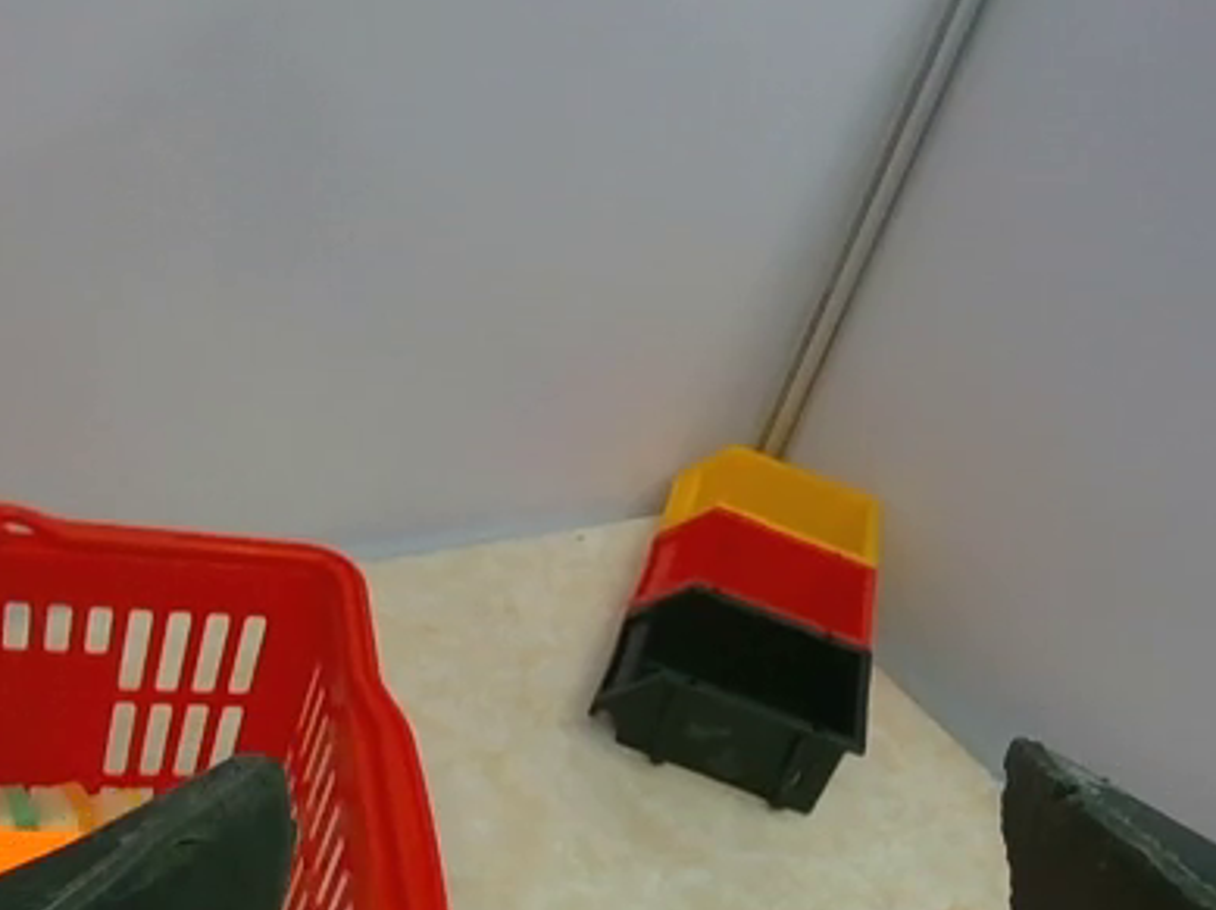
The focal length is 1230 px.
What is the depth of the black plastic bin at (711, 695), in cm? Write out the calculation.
True size: about 18.7 cm
Opposite edges: (616, 649), (864, 746)
Size in the image = sqrt((864 - 616)^2 + (746 - 649)^2) = 266 px
Distance = focal length * true size / size in the image = 1230 * 18.7 / 266 = 86.5 cm
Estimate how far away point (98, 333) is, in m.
0.703
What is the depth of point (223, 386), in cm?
77.6
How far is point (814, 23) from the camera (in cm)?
87.5
